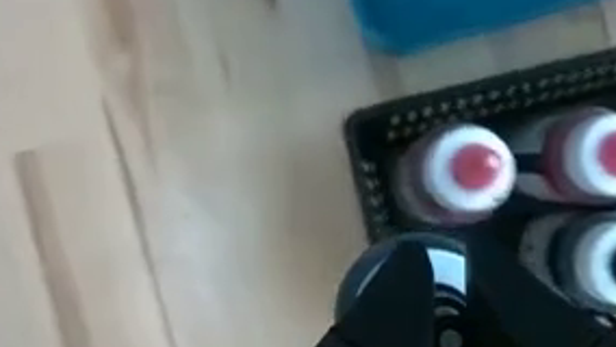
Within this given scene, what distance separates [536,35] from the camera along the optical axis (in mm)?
322

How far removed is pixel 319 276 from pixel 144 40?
132mm

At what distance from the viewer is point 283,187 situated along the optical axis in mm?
322

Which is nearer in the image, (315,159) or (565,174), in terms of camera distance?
(565,174)

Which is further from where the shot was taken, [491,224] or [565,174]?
[491,224]

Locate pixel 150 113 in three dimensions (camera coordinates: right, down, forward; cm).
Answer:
(-6.9, -2.7, 32.4)

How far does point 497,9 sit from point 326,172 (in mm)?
110

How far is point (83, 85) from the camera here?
1.068ft

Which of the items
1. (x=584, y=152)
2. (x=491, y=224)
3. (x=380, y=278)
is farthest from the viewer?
(x=491, y=224)

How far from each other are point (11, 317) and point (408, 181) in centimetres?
18.7

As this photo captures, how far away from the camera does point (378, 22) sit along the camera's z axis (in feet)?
1.06

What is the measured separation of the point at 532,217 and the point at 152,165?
0.17 metres

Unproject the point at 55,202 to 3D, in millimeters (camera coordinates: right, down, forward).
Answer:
(-109, 13, 324)

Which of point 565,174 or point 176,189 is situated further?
point 176,189

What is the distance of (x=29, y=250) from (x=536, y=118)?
0.23 meters

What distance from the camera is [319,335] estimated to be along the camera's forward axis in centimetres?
31.8

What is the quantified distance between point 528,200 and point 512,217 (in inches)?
0.42

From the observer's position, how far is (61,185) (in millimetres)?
324

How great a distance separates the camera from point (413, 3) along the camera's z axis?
0.32 metres

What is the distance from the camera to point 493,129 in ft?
1.03

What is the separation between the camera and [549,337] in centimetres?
7.2

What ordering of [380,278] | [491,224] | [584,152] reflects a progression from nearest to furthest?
[380,278] < [584,152] < [491,224]

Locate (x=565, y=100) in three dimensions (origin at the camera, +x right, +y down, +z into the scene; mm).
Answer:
(118, -33, 312)
